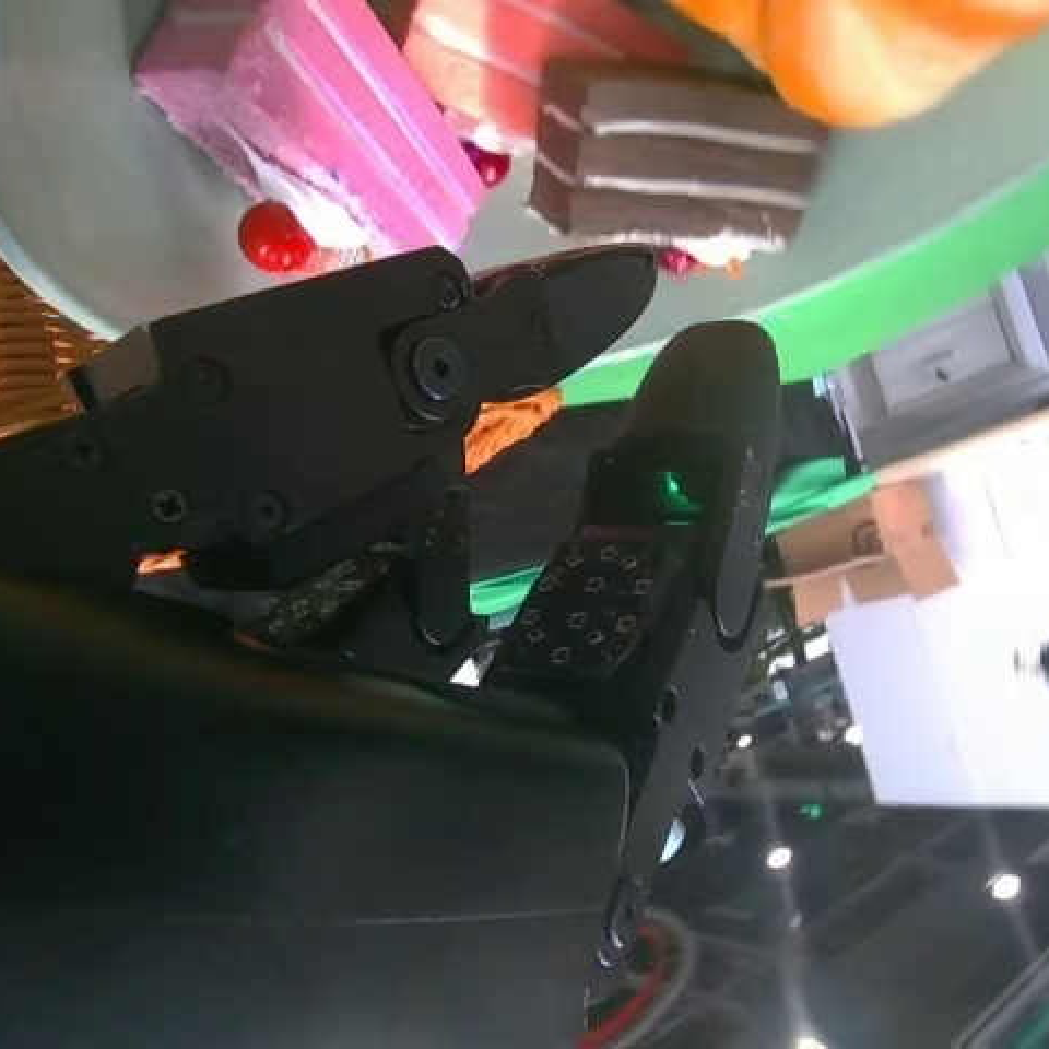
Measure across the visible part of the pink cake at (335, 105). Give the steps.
Actual size ≈ 3.9 cm
Edges: (247, 190), (395, 48)
Size in the image = √((395 − 247)² + (190 − 48)²) = 205 px
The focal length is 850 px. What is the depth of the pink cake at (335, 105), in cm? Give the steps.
Distance = focal length × actual size ÷ size in the image = 850 × 3.9 ÷ 205 = 16.2 cm
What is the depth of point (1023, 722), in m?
2.56
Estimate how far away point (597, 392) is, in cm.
64.8
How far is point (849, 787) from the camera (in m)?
5.86
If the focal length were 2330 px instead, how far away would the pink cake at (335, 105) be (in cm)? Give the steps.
Distance = focal length × actual size ÷ size in the image = 2330 × 3.9 ÷ 205 = 44.3 cm
